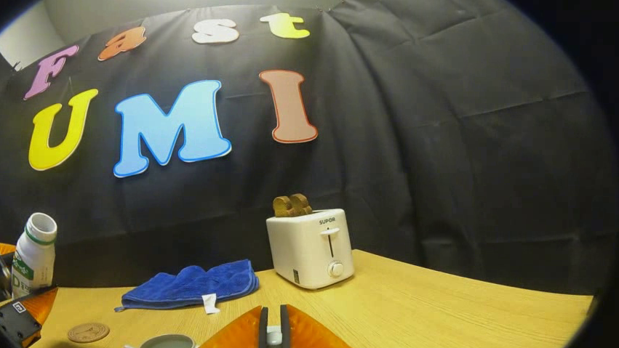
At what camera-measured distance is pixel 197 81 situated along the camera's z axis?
75.4cm

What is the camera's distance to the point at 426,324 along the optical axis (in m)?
0.198

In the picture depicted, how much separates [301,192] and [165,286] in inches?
20.08

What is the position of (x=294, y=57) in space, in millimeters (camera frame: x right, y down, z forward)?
(-40, -619, 969)

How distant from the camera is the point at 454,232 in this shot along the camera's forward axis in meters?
0.507

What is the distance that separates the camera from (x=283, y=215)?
0.535 m

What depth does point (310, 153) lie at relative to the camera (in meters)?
0.807

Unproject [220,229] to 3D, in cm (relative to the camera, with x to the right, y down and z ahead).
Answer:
(-25.6, 17.8, 61.9)

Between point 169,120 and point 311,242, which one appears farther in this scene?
point 169,120

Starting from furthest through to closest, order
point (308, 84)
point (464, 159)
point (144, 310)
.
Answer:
point (308, 84) > point (464, 159) > point (144, 310)

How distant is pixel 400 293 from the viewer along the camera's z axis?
0.308 m

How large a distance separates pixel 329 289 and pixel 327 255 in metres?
0.075

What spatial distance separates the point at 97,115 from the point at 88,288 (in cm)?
70.7

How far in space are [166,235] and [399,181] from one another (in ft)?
2.367

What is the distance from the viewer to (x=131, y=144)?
58.9cm

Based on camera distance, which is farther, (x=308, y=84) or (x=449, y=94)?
(x=308, y=84)

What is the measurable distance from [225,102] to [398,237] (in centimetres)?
75.1

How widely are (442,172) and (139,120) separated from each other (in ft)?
3.100

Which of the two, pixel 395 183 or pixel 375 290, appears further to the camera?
pixel 395 183

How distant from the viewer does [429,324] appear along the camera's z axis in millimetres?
196

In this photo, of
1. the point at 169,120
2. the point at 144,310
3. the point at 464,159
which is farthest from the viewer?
the point at 169,120

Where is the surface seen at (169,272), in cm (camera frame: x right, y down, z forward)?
(-39.8, 31.4, 52.9)

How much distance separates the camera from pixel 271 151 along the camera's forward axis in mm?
753
